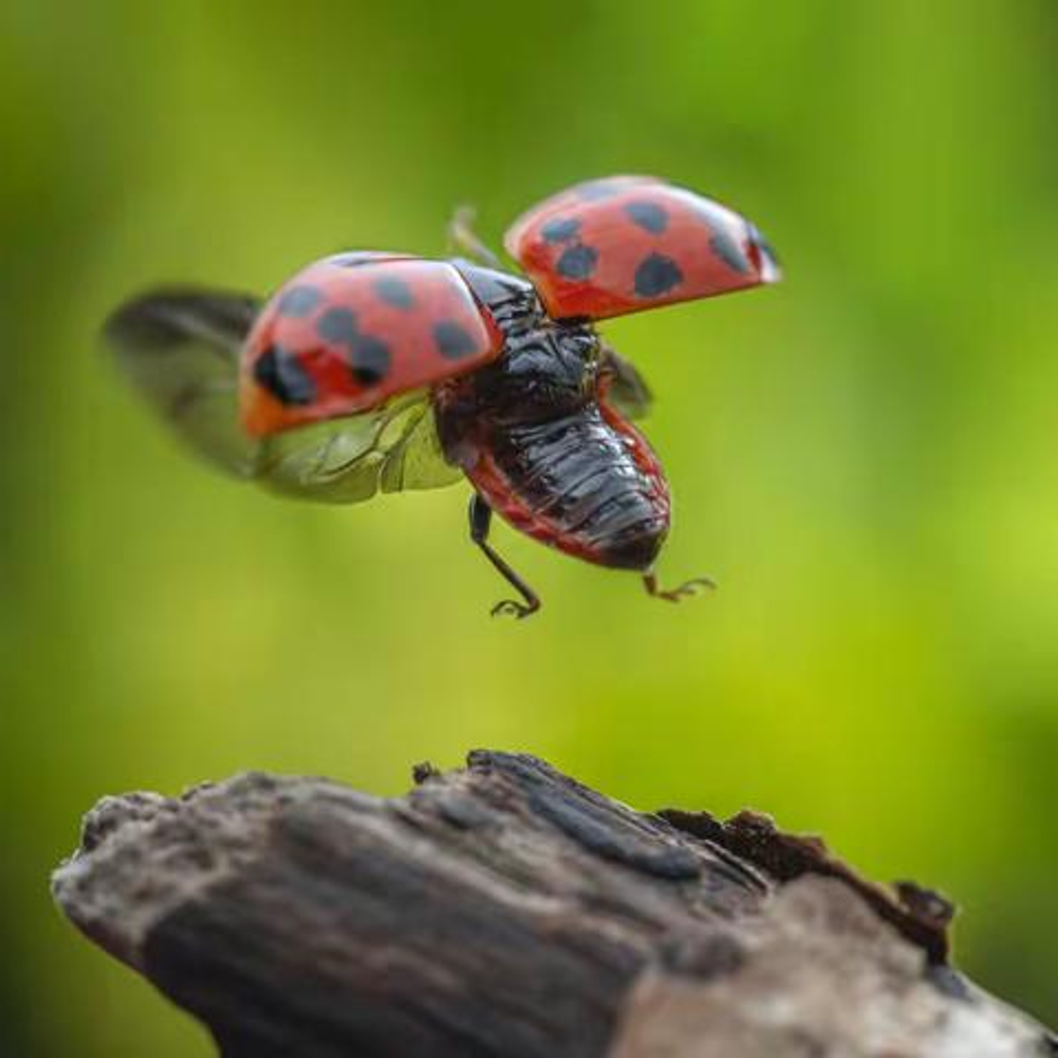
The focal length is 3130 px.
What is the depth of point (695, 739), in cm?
8.6
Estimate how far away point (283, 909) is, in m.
0.05
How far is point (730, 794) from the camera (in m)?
0.09
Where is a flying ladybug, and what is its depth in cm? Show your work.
Location: (457, 369)
Edge pixels: (146, 395), (774, 276)
Size in pixels = √((774 - 146)² + (395 - 276)²) = 639 px
Actual size ≈ 1.3 cm
Depth = focal length · actual size / size in pixels = 3130 · 1.3 / 639 = 6.4 cm
